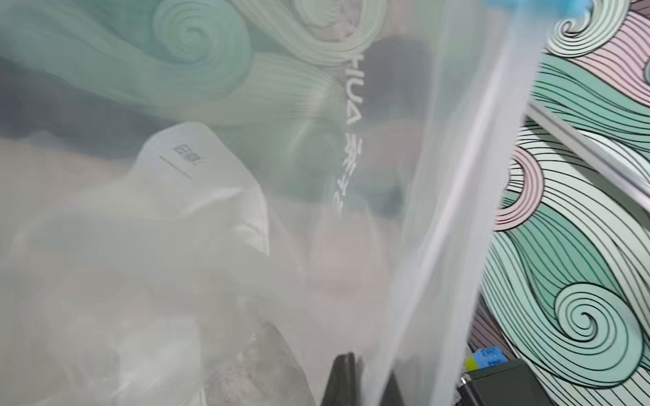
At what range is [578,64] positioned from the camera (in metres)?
0.568

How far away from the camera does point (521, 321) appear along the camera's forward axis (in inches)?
24.02

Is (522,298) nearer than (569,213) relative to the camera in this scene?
No

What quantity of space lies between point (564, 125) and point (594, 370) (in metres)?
0.380

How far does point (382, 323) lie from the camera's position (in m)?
0.086

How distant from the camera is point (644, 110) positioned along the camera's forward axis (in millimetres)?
485

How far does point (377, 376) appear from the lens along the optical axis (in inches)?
3.32

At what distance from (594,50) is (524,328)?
0.486 metres

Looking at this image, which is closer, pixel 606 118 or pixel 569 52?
pixel 606 118

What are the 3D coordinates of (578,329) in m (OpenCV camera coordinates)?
(0.421, 0.195, 0.538)

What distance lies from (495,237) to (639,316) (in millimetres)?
248

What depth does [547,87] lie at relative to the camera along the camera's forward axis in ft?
1.998

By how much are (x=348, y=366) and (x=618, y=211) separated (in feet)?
2.070

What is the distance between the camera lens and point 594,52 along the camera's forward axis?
0.550 m

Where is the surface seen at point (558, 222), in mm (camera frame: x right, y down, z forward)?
(422, 33, 579)

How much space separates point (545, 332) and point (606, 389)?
107 millimetres

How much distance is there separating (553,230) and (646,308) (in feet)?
0.542

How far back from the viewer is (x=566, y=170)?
1.883 feet

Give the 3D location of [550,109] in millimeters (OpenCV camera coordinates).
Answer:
(431, -167, 601)

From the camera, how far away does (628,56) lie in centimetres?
50.7
